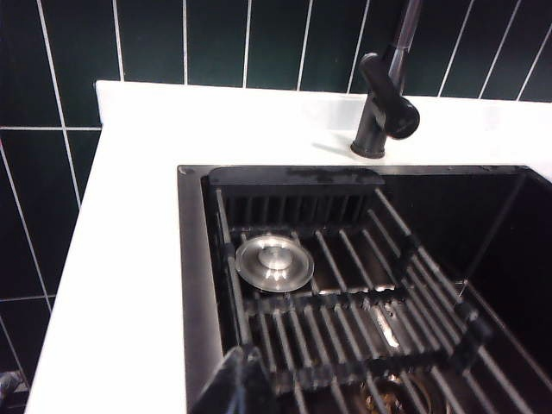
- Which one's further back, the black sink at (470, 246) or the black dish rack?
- the black sink
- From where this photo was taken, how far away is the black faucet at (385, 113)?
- 450 mm
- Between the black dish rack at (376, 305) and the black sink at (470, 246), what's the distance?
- 281 mm
